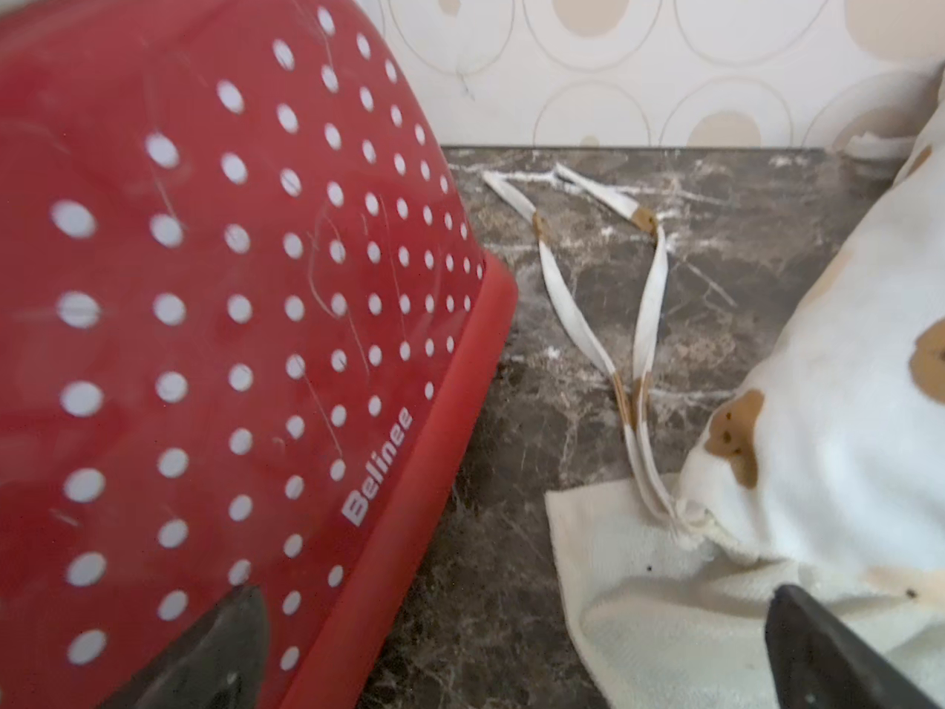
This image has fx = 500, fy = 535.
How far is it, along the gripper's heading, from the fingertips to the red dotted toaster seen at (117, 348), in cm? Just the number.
3.1

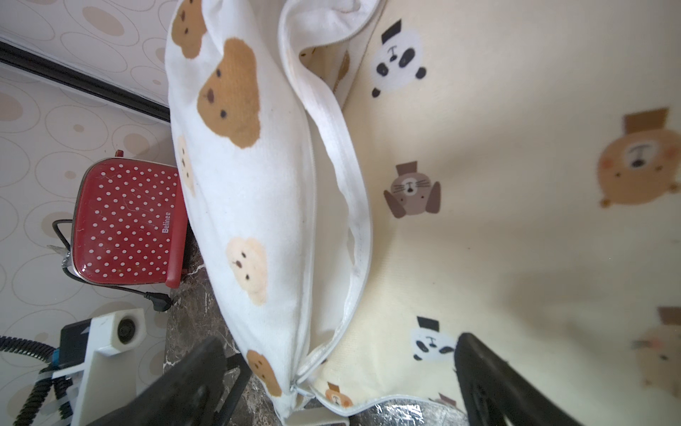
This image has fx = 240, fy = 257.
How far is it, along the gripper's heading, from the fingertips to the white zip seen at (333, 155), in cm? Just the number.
4.8

